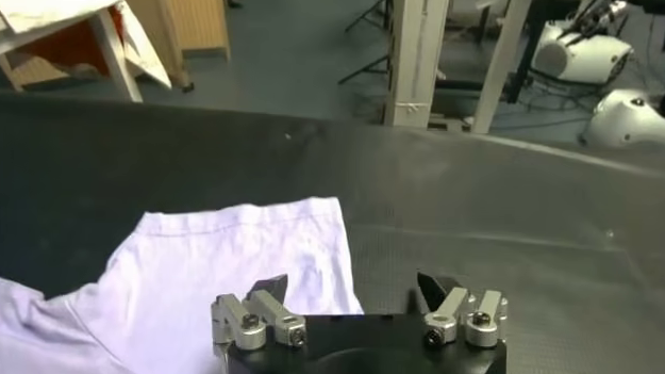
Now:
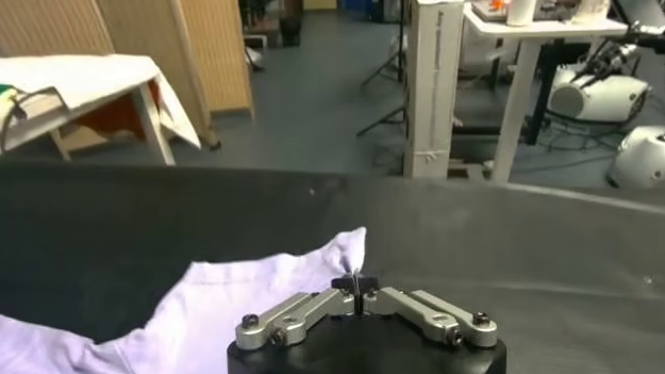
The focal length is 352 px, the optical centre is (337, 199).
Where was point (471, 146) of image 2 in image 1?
[453, 101]
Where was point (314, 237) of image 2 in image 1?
[286, 185]
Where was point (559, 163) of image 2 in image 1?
[536, 122]
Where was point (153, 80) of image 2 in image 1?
[115, 7]
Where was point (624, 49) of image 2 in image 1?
[613, 7]
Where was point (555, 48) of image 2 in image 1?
[546, 3]
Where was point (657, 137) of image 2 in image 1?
[631, 101]
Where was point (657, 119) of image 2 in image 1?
[633, 83]
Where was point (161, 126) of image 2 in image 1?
[126, 61]
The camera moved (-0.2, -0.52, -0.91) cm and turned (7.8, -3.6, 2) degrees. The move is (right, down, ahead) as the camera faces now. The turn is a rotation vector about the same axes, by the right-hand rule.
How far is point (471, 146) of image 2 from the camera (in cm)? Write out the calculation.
Match in image 1: (453, 101)
Lens distortion: small
Corrected for the turn = (453, 101) rotated by (-7.8, 3.6, -2) degrees = (472, 145)
Shift in x = 472 - 471 = 1 px, too small to triangulate
Estimated depth ≈ 211.3 cm
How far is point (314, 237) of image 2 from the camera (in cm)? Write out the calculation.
Match in image 1: (286, 185)
Lens distortion: small
Corrected for the turn = (286, 185) rotated by (-7.8, 3.6, -2) degrees = (309, 234)
Shift in x = 309 - 314 = -5 px, too small to triangulate
Estimated depth ≈ 31.5 cm
